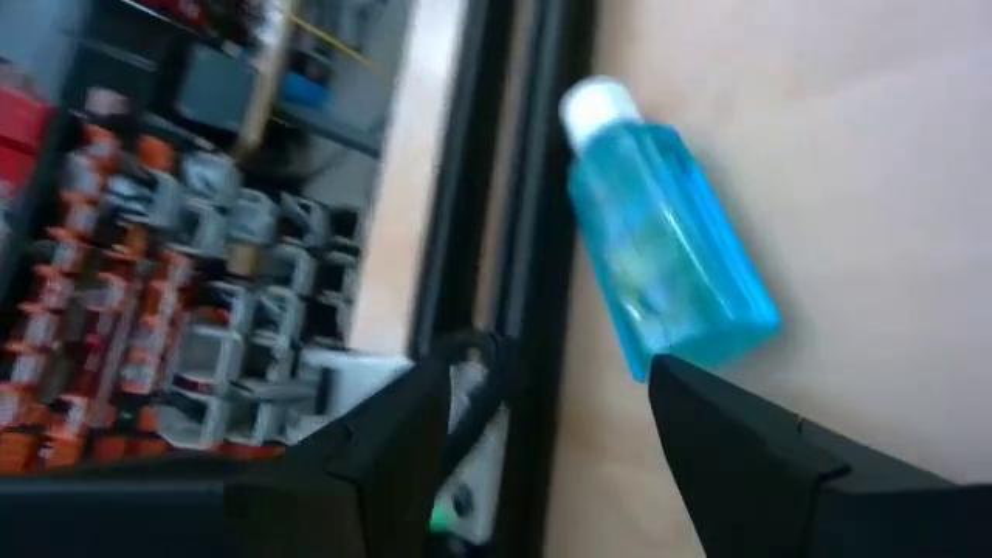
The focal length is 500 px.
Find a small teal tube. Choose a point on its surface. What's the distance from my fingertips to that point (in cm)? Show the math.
Where the fingertips would meet: at (546, 371), depth ≈ 11.0 cm
Small teal tube: at (664, 245), depth ≈ 12.3 cm
Ahead = object depth − fingertip depth = 12.3 − 11.0 = 1.3 cm
Right of the fingertips ≈ 3.0 cm
Down from the fingertips ≈ -2.8 cm
Distance = √(ahead² + right² + down²) = √(1.3² + 3.0² + (-2.8)²) = 4.3 cm
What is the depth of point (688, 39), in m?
0.15
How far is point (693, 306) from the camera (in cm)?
11.5
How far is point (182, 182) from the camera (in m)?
1.42
